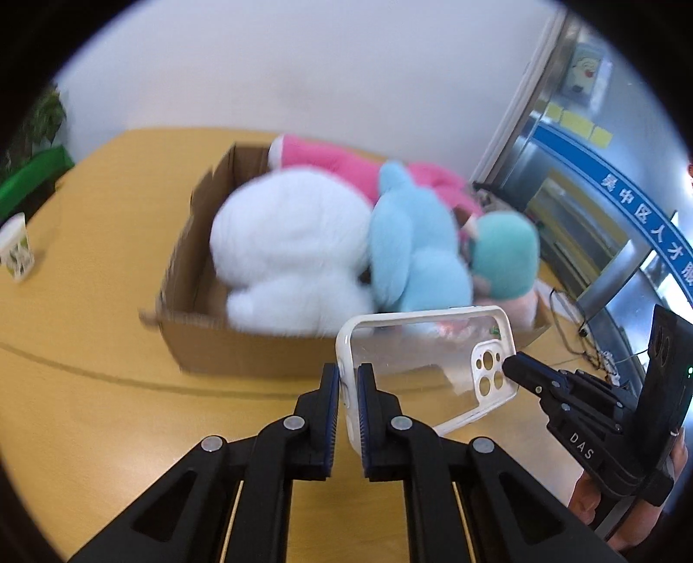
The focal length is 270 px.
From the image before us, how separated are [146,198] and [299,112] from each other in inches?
23.03

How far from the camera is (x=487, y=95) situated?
26.87 inches

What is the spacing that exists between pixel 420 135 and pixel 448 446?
1.006m

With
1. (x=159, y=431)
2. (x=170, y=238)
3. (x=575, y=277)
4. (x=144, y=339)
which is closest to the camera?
(x=159, y=431)

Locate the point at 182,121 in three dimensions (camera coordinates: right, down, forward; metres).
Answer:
(-0.520, -0.561, 0.577)

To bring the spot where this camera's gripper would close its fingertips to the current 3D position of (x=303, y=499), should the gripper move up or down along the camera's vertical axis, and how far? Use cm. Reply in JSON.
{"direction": "down", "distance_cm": 11.2}

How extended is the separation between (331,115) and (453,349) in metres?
0.828

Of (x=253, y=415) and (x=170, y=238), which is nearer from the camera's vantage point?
(x=253, y=415)

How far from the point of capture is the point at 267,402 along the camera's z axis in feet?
0.650

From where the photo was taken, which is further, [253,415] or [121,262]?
[121,262]

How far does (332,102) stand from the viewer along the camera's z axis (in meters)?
0.671

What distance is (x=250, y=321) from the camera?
0.625 feet

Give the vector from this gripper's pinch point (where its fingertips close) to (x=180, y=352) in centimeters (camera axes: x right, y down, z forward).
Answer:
(-11.9, 0.3, 3.1)

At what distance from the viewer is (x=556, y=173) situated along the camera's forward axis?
0.630 metres

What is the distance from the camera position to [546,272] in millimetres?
621

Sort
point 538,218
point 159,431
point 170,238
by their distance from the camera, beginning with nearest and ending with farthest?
point 159,431 < point 170,238 < point 538,218

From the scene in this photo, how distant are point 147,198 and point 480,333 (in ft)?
1.556

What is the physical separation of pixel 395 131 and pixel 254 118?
47.4 centimetres

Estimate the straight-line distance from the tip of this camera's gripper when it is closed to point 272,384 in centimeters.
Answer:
10.7

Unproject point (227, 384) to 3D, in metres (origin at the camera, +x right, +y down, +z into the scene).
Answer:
(-0.098, 0.069, 0.195)

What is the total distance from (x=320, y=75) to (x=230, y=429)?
2.890ft

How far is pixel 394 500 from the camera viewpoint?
0.169m

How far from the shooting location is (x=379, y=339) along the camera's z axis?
5.96 inches

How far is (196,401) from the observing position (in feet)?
0.579

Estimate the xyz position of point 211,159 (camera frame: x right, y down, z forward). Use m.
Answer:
(-0.288, -0.297, 0.454)

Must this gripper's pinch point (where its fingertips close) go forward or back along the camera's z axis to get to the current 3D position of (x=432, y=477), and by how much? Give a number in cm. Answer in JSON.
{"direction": "back", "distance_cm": 7.8}

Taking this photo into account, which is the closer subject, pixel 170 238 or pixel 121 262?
pixel 121 262
